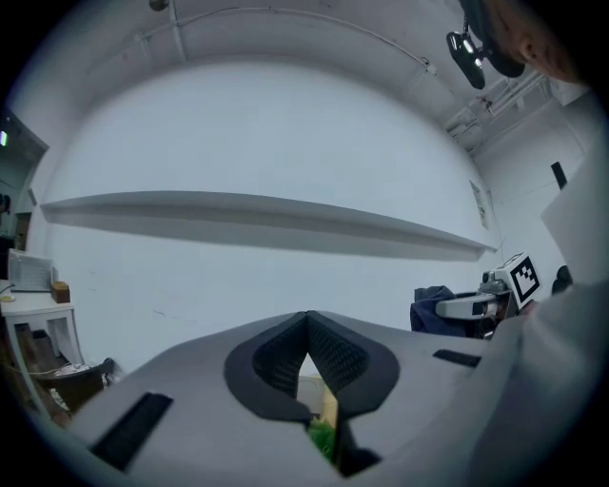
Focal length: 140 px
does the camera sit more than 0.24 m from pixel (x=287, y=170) Yes.
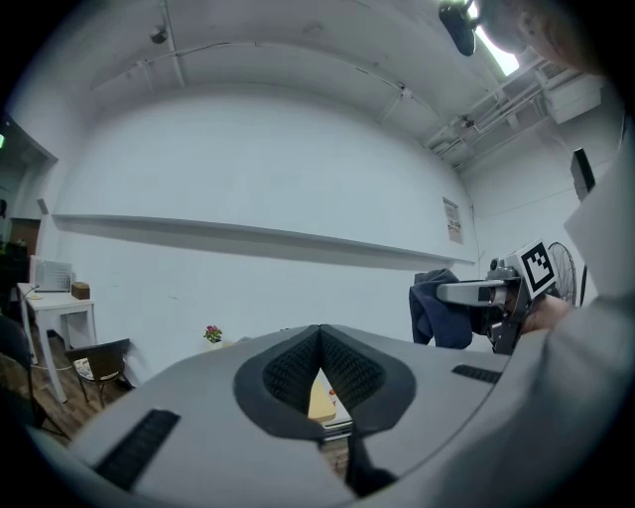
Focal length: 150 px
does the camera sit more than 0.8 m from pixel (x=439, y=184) Yes.
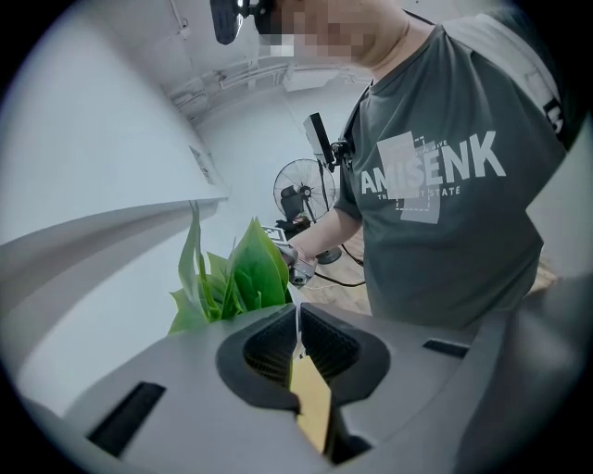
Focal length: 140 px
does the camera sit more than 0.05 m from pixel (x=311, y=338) Yes.
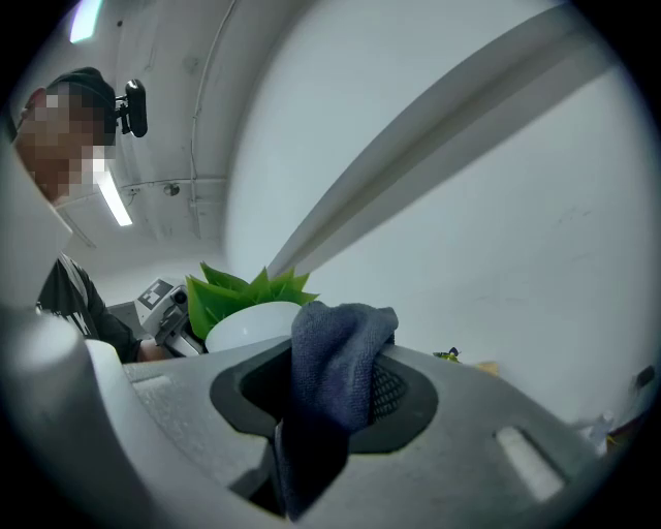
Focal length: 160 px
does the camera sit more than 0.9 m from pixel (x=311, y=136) No.
